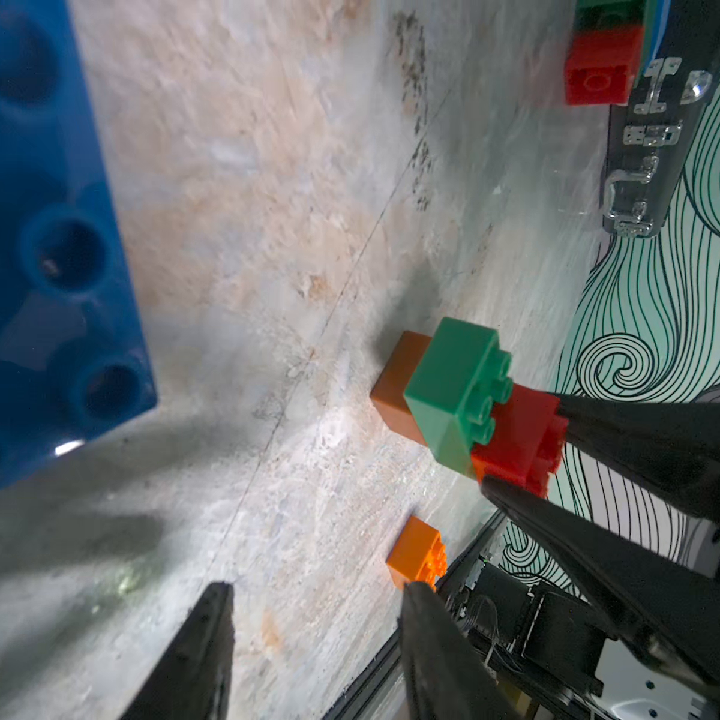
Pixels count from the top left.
[request] A graduated filter darkens the photo progressively toward its bottom edge. Which of the orange brick near [418, 561] or the green lego brick near [454, 388] gets darkened more?
[reply] the orange brick
[request] Would a small leftward step of the gripper, as seen by the wrist camera, shrink its side-to-side gap to the orange brick near [418, 561]?
[reply] no
